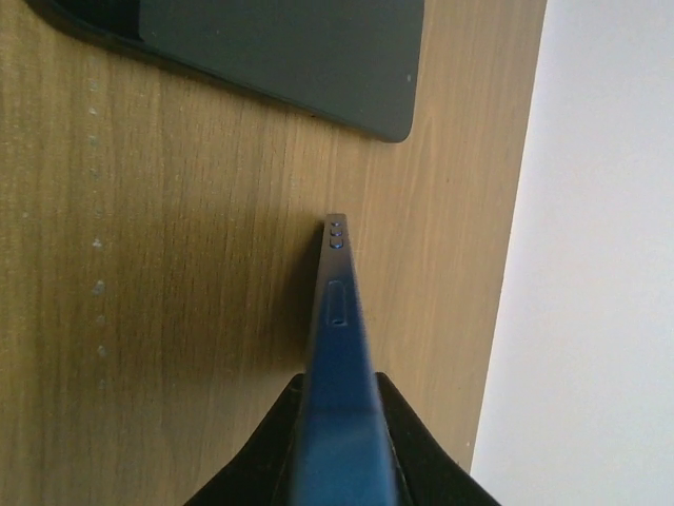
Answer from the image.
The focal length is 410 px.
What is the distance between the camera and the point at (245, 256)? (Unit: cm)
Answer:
13.1 cm
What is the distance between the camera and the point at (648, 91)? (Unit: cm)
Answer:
37.7 cm
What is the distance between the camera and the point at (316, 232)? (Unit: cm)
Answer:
15.8 cm
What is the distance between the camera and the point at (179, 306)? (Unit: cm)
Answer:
11.4 cm
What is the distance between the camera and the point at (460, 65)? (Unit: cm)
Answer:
24.7 cm
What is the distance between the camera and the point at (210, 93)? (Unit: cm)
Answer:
11.1 cm
